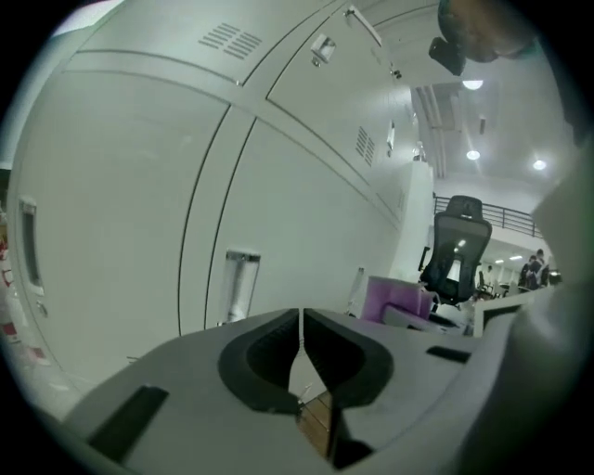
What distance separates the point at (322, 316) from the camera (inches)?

~3.4 inches

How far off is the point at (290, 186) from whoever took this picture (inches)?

~6.9 inches

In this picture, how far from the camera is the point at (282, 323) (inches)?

~3.2 inches

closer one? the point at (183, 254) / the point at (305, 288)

the point at (183, 254)

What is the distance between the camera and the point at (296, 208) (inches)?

~7.4 inches

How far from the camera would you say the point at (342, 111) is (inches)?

~7.7 inches

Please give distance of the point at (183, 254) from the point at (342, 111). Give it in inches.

~12.9 inches

